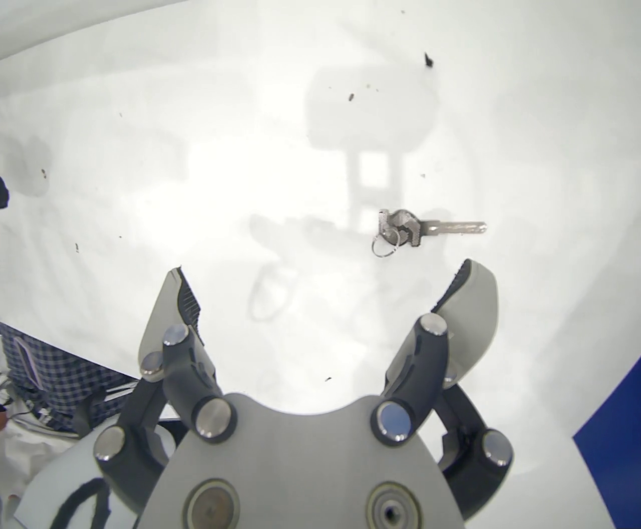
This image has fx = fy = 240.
Please report the distance between the lens and the spot at pixel (250,66).
approx. 14.5 centimetres
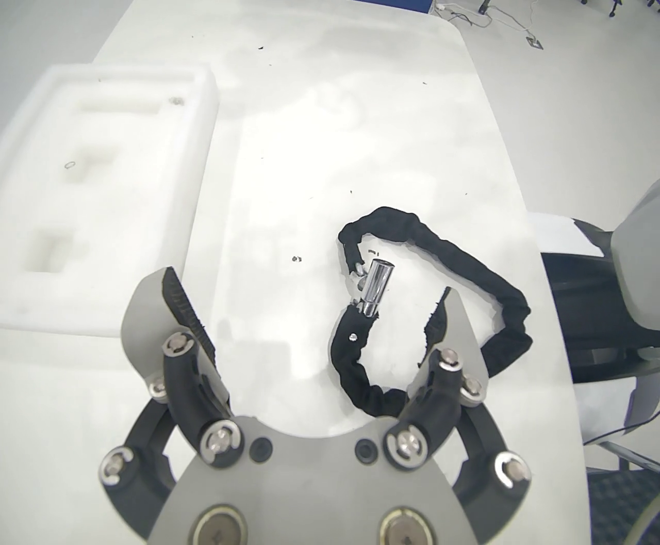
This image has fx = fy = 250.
Please report the distance between the lens and the spot at pixel (109,354).
approx. 20.1 centimetres
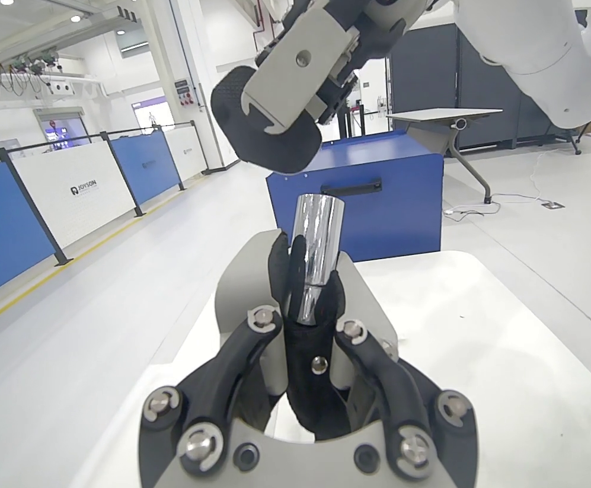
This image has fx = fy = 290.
Please report the distance between the lens and the spot at pixel (79,283).
approx. 250.8 centimetres
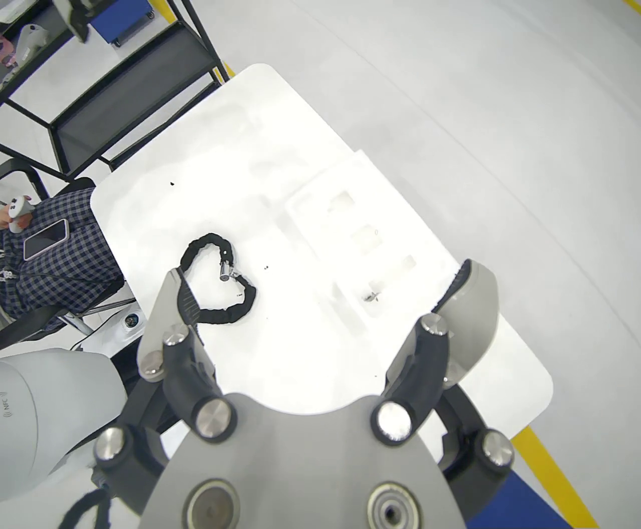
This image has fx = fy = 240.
Please report the distance between the lens and the spot at pixel (70,88).
approx. 160.7 centimetres
